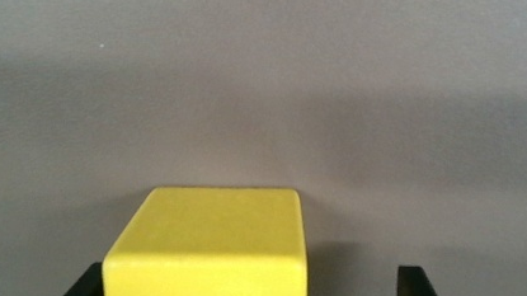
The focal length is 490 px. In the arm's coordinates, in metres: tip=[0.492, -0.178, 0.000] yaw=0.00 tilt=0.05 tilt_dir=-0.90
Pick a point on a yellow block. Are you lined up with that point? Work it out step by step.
Yellow block: at (206, 269)
Going straight down, the gripper lands at: (262, 280)
Error right in the picture ≈ -0.013 m
Error up in the picture ≈ 0.024 m
Picture right, in the arm's axes = (cos(yaw), sin(yaw)) = (cos(0.00), sin(0.00)) = (1.000, 0.000)
Picture up, in the arm's axes = (-sin(yaw), cos(yaw)) = (0.000, 1.000)
Move = error right × picture right + error up × picture up = -0.013 × (1.000, 0.000) + 0.024 × (0.000, 1.000) = (-0.013, 0.024) m
Target = tip + move = (0.492, -0.178) + (-0.013, 0.024) = (0.479, -0.154) m
Length of the move = √((-0.013)² + 0.024²) = 0.027 m
Lined up (within 0.02 m)? 0.027 ≥ 0.02, so no
